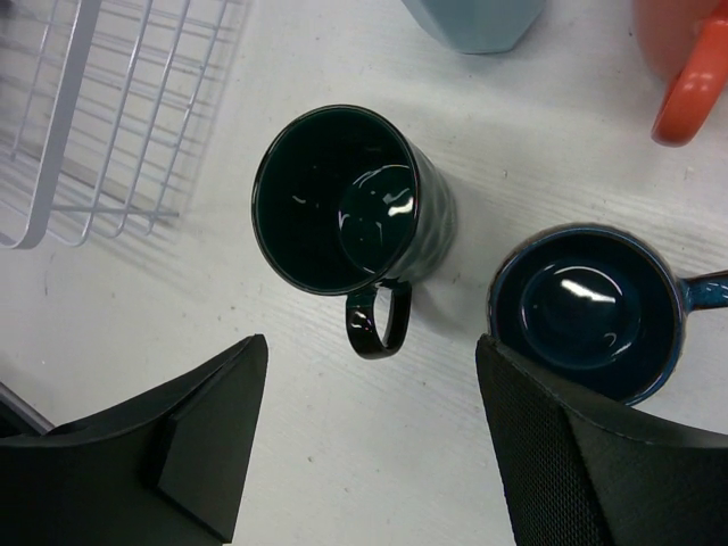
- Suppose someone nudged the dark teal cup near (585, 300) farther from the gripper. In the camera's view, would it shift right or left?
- Right.
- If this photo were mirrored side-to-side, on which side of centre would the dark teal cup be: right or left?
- Left.
